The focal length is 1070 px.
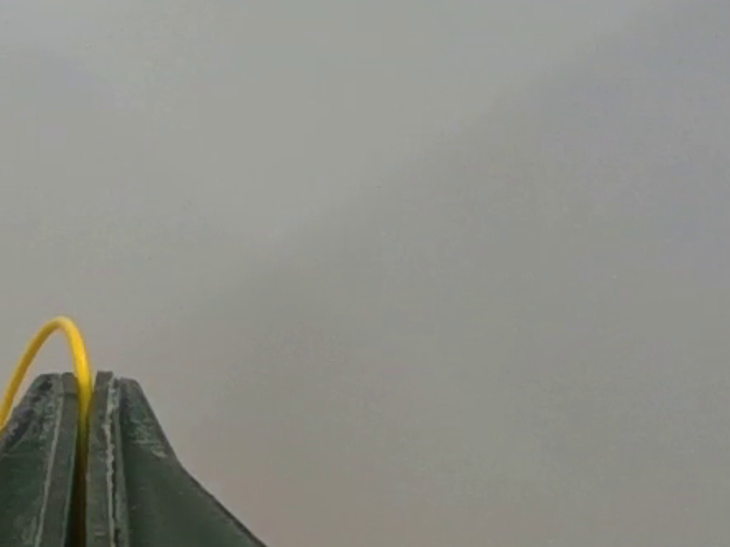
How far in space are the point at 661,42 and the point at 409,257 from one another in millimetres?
170

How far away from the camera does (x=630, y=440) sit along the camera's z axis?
67.3cm

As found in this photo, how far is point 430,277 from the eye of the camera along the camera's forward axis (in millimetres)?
646

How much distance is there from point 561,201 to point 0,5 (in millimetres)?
339

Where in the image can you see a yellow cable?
(79, 355)

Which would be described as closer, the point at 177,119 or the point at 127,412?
the point at 127,412

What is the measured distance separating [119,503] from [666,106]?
21.17 inches

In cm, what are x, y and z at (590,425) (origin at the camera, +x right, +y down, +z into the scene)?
(12.5, 8.9, 67.3)

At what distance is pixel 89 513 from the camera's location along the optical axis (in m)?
0.09

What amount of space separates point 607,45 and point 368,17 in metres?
0.12

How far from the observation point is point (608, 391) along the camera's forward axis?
2.171ft

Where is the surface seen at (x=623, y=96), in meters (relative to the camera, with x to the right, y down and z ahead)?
(0.125, -0.090, 0.593)

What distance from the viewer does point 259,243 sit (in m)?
0.65

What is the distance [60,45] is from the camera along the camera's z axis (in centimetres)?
61.3

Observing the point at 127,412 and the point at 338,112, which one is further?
the point at 338,112

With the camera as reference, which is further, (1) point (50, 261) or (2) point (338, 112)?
(1) point (50, 261)

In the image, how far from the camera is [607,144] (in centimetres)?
60.4

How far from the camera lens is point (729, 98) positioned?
588 mm
